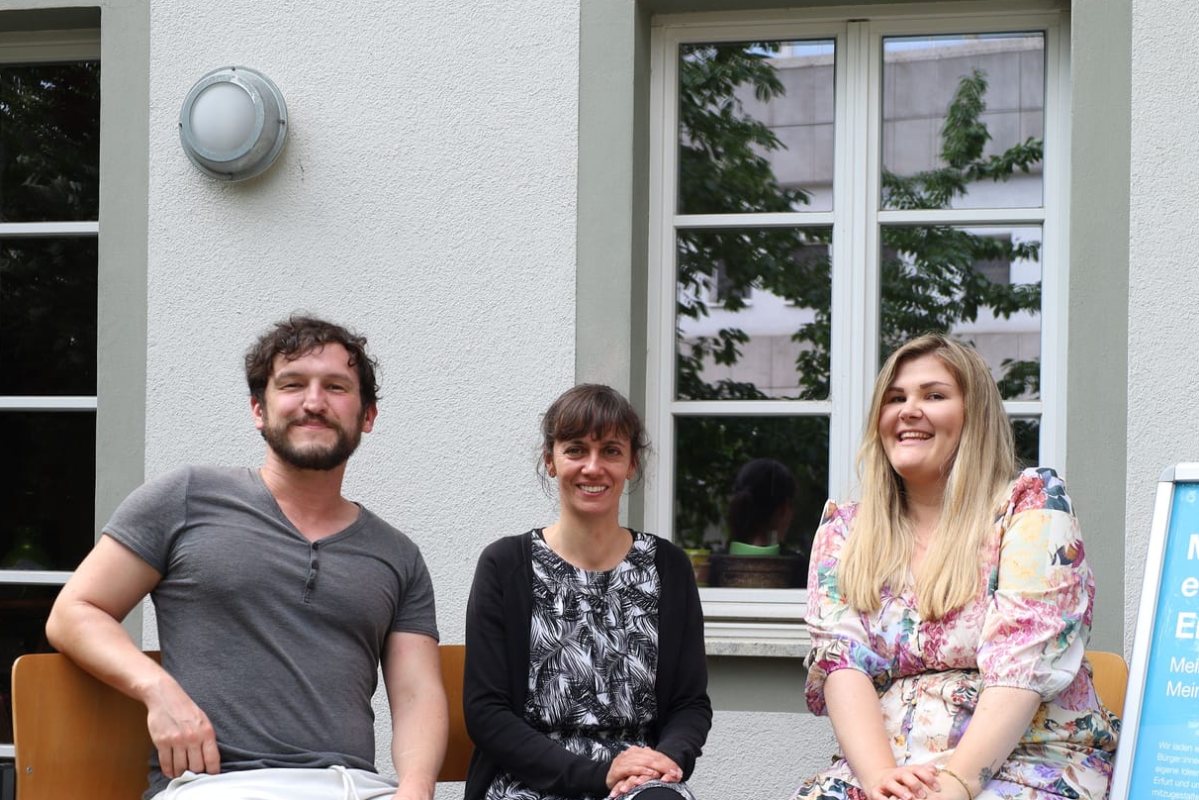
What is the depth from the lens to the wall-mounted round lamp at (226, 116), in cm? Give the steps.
Edge pixels: (234, 65), (234, 181)
Actual span across the view ≈ 29.7 cm
Apparent span = 181 - 65 = 116 px
Focal length ≈ 1480 px
Depth = focal length * actual span / apparent span = 1480 * 29.7 / 116 = 378.9 cm
